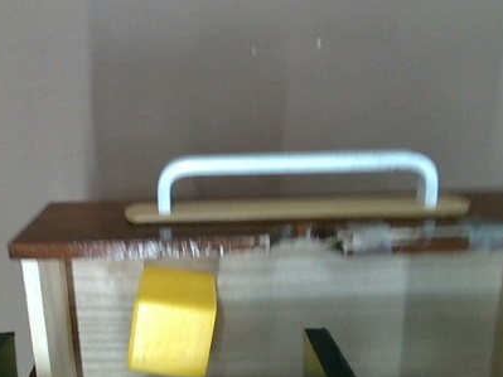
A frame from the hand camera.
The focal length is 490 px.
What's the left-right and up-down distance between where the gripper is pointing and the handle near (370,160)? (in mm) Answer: Right 115 millimeters and up 47 millimeters.
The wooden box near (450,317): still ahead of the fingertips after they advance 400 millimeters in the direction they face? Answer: No.
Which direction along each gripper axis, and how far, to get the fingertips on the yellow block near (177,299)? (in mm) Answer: Right 3 millimeters, down 37 millimeters and forward 123 millimeters.
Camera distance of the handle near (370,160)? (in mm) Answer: 281 millimeters.
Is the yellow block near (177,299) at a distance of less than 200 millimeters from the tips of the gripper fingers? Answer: Yes.
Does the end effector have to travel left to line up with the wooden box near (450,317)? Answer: No.
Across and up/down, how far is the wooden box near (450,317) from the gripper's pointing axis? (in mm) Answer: Right 193 millimeters and down 69 millimeters.
